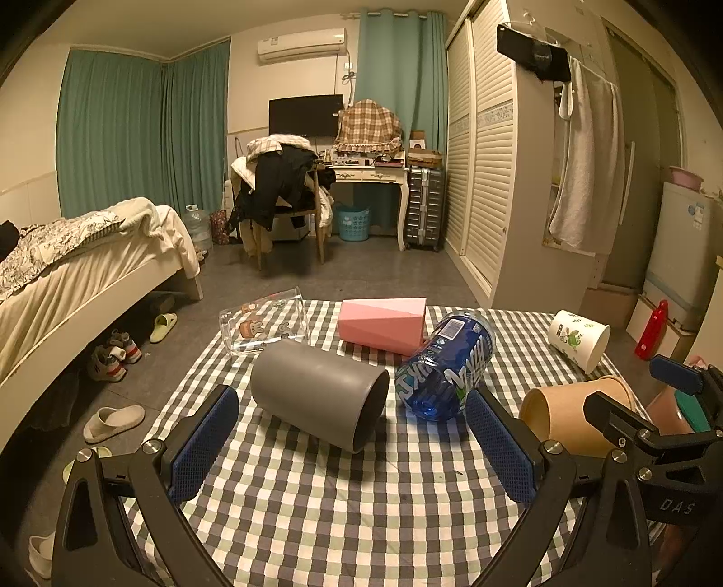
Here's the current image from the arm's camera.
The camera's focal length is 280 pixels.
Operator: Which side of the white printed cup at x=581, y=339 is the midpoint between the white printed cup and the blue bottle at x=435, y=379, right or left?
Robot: Left
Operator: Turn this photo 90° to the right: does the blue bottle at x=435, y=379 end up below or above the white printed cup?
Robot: Above
